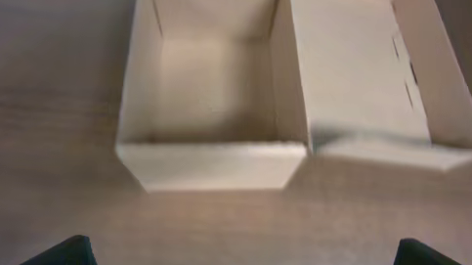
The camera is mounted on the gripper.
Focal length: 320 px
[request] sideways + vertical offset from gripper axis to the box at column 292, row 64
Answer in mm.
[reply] That's 40 millimeters to the right and 13 millimeters up.
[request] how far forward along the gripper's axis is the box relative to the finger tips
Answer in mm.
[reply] Estimated 207 millimeters.
